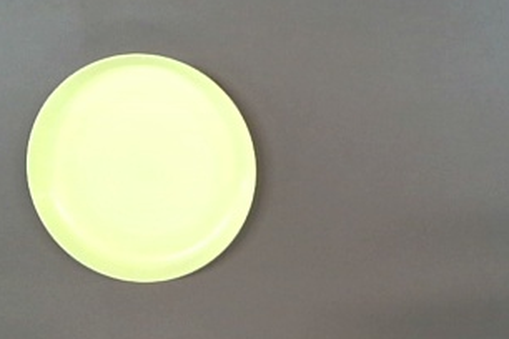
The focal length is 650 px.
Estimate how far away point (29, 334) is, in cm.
56.5
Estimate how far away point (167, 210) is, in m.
0.54
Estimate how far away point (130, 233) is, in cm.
54.0
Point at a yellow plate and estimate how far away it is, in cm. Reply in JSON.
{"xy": [140, 147], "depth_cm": 52.4}
